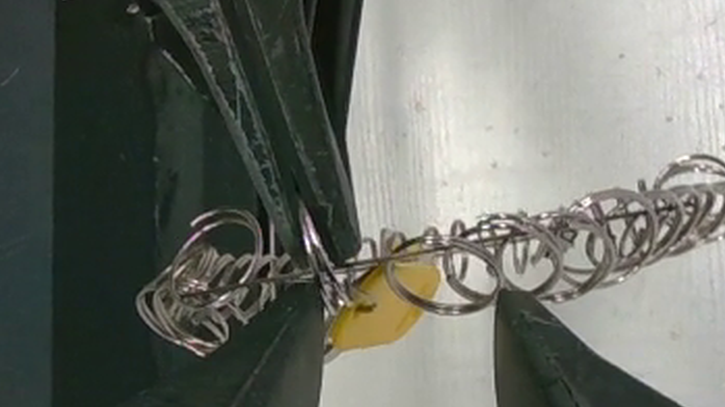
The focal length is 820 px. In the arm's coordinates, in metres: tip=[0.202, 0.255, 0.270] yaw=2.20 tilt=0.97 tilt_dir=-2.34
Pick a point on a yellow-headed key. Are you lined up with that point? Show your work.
Yellow-headed key: at (383, 316)
Where the gripper would land if lowered vertically: (546, 285)
Offset right in the image ≈ -0.011 m
Offset up in the image ≈ -0.003 m
Image right, in the arm's axes = (cos(yaw), sin(yaw)) = (cos(2.20), sin(2.20)) = (-0.589, 0.808)
Image up, in the arm's axes = (-sin(yaw), cos(yaw)) = (-0.808, -0.589)
Move = offset right * image right + offset up * image up = -0.011 * (-0.589, 0.808) + (-0.003) * (-0.808, -0.589) = (0.009, -0.007) m
New position = tip + move = (0.202, 0.255) + (0.009, -0.007) = (0.211, 0.248) m
Length of the move = sqrt(0.009^2 + (-0.007)^2) = 0.011 m
Lined up (within 0.02 m)? 0.011 < 0.02, so yes
